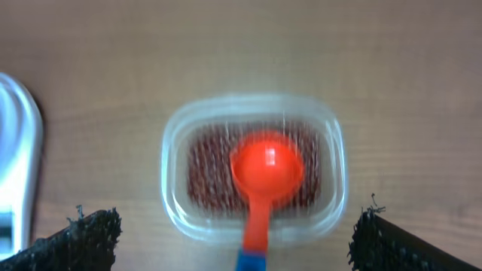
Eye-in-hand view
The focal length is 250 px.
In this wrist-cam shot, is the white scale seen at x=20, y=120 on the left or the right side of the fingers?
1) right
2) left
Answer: 2
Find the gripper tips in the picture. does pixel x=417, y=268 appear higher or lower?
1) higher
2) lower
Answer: 2
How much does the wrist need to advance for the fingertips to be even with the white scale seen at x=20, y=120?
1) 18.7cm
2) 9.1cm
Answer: 1
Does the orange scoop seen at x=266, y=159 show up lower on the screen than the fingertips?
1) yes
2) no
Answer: 2
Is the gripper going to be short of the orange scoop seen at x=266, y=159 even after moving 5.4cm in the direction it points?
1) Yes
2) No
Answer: 1
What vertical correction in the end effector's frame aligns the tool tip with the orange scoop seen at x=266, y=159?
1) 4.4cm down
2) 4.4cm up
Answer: 1
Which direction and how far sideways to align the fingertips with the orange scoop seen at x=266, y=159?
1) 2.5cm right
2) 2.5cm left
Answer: 1
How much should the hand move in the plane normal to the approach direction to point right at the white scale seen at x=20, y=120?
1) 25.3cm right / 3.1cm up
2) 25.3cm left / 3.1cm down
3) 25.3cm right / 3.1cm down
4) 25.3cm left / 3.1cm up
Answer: 2
